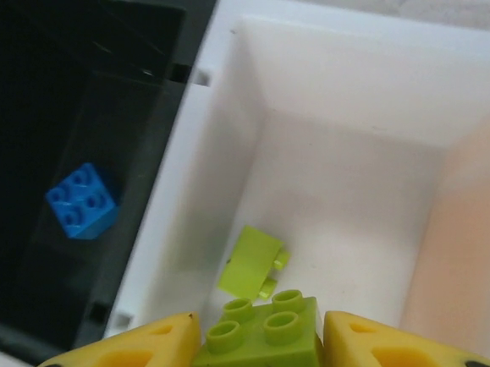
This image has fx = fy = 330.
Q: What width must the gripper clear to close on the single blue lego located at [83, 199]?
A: The span of the single blue lego located at [83, 199] from edge to edge is 31 millimeters.
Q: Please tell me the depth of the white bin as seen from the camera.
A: The white bin has a depth from the camera of 139 millimeters.
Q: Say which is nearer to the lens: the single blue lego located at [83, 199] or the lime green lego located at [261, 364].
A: Between the single blue lego located at [83, 199] and the lime green lego located at [261, 364], the one closer to the camera is the lime green lego.
